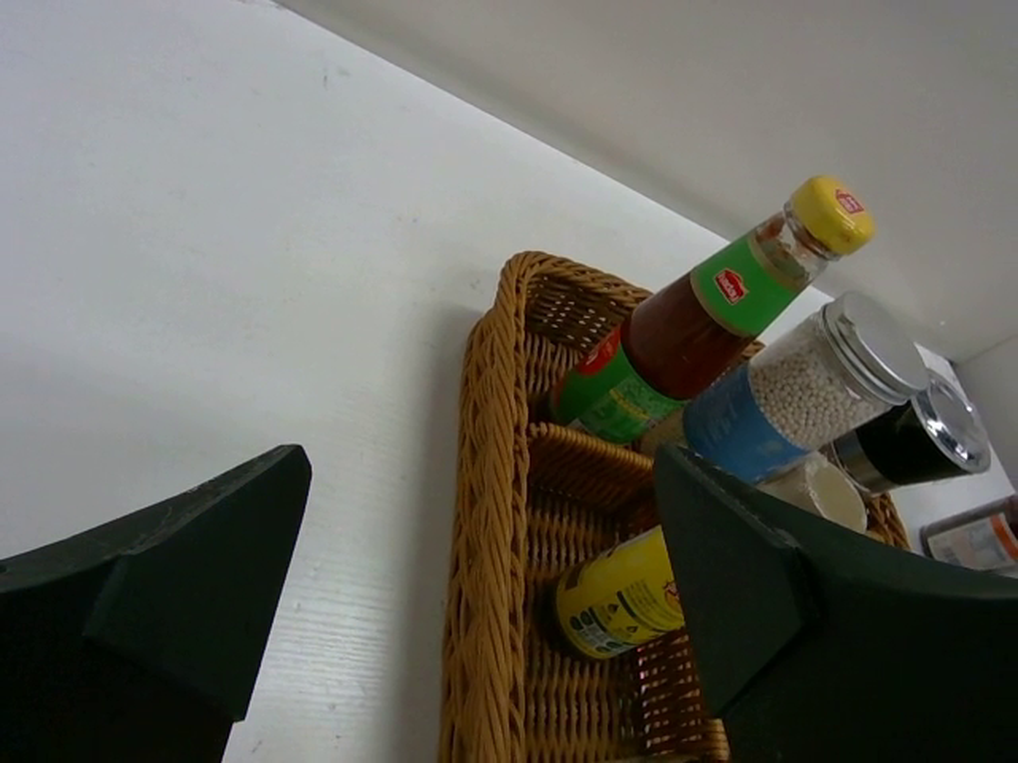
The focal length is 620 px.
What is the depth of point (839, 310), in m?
0.29
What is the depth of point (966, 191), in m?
0.61
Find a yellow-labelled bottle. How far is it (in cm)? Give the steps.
Location: (613, 603)
Edge pixels: (596, 558), (634, 646)
Apparent span = sqrt((634 - 596)**2 + (646 - 558)**2) = 96 px
Physical span ~ 3.9 cm
Distance = focal length * physical span / apparent span = 620 * 3.9 / 96 = 25.2 cm
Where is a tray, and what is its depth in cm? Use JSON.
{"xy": [549, 496], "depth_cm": 33.4}
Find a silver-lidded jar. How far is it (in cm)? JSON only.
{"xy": [931, 437], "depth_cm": 31.5}
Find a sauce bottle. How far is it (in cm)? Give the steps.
Location: (679, 340)
Edge pixels: (679, 280), (741, 350)
Apparent span = sqrt((741 - 679)**2 + (350 - 280)**2) = 94 px
Physical span ~ 4.2 cm
Distance = focal length * physical span / apparent span = 620 * 4.2 / 94 = 27.7 cm
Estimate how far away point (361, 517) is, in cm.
28.7
